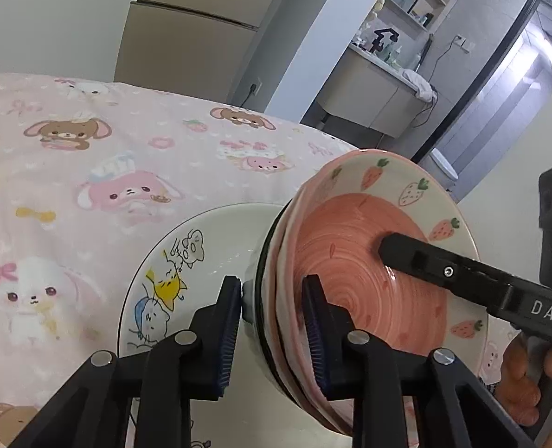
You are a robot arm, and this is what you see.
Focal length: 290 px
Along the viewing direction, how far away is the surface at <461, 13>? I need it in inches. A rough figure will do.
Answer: 54 in from the camera.
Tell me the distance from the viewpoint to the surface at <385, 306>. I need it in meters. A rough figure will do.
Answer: It's about 0.16 m away.
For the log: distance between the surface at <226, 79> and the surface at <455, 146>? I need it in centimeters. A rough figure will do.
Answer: That's roughly 295 cm.
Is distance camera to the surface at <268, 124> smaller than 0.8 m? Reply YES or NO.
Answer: YES.
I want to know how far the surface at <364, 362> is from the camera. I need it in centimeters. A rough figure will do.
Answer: The surface at <364, 362> sits about 7 cm away.
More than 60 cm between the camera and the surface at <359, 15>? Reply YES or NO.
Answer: YES.
